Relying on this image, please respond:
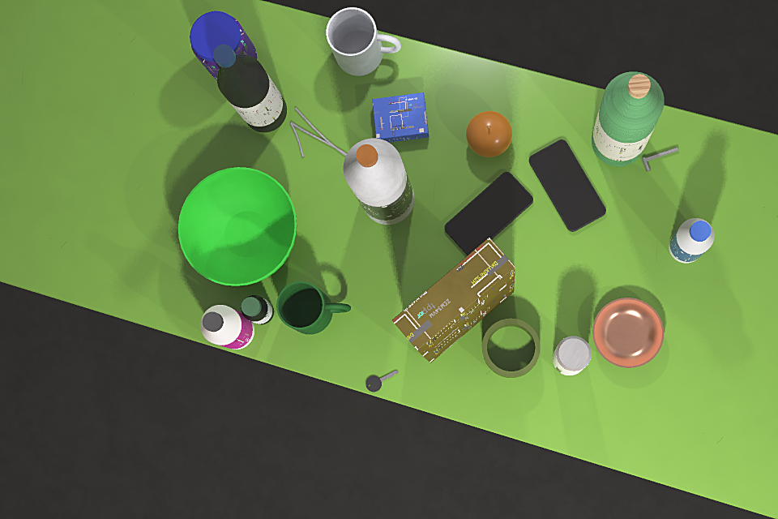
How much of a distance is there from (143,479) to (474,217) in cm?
121.5

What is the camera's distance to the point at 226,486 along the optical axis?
2.694 meters

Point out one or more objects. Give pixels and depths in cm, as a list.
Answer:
- can (571, 355): 174.9 cm
- bottle (250, 90): 179.0 cm

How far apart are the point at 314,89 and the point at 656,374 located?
29.11 inches

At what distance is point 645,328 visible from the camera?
6.141ft

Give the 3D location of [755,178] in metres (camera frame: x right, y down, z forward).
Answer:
(0.596, -0.132, 1.895)

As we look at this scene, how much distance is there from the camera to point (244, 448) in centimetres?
270.3

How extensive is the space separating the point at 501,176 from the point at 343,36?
36.4 centimetres

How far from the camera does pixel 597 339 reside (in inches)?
73.38

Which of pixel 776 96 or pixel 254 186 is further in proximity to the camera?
pixel 776 96

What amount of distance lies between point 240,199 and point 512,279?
510 mm

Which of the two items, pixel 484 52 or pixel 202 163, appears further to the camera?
pixel 484 52

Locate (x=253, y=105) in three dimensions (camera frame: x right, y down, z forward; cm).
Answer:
(-21.3, -24.3, 183.3)

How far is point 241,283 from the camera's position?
6.203 feet

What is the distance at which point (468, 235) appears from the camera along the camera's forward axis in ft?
6.296

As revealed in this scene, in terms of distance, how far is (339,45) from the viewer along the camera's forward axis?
6.544 feet

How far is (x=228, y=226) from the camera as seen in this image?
1.966 metres
